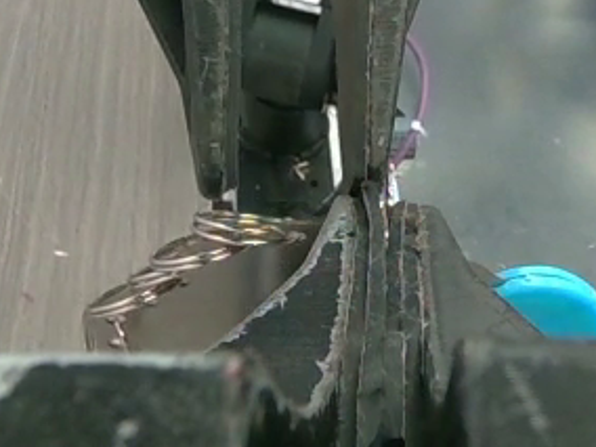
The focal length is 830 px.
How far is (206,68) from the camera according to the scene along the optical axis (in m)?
0.136

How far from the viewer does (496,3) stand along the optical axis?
2.416 feet

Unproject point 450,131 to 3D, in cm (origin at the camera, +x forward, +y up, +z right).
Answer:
(64.8, 7.4, 12.2)

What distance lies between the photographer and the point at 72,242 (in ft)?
1.884

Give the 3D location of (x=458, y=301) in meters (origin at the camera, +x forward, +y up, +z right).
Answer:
(0.094, -0.009, 0.018)

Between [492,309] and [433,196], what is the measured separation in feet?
1.731

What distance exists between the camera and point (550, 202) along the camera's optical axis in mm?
619

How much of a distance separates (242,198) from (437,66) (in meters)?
0.218

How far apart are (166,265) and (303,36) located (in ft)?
1.176

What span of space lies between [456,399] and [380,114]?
0.338 feet

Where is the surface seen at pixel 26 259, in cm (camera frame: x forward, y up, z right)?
(56.5, -2.1, -17.3)

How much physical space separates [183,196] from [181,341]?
0.435m

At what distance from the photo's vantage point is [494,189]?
62.1 centimetres

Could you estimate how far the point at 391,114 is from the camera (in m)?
0.141

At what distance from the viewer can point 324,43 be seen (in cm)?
49.7

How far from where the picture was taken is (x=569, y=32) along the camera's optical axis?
0.724 metres

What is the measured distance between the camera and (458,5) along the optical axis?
730 mm

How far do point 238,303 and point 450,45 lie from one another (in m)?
0.581
